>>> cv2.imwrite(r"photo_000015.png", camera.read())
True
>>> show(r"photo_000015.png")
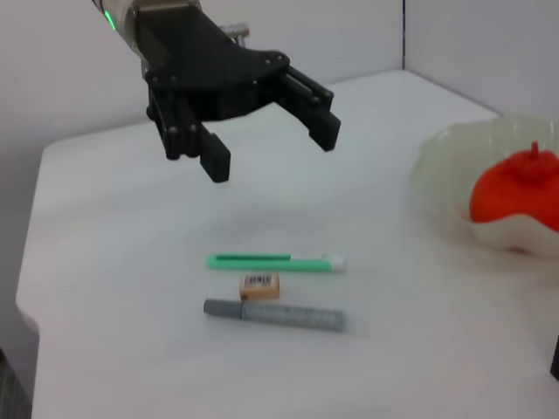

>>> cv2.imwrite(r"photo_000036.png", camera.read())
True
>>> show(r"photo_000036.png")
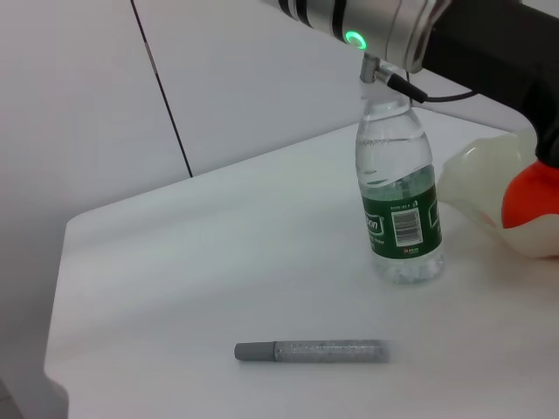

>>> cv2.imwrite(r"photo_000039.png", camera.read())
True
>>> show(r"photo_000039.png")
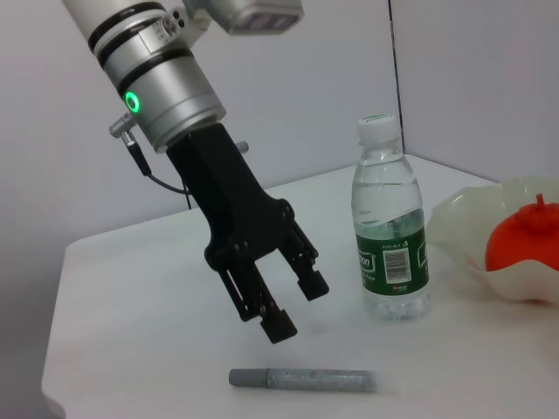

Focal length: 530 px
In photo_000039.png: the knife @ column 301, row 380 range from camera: 400 millimetres
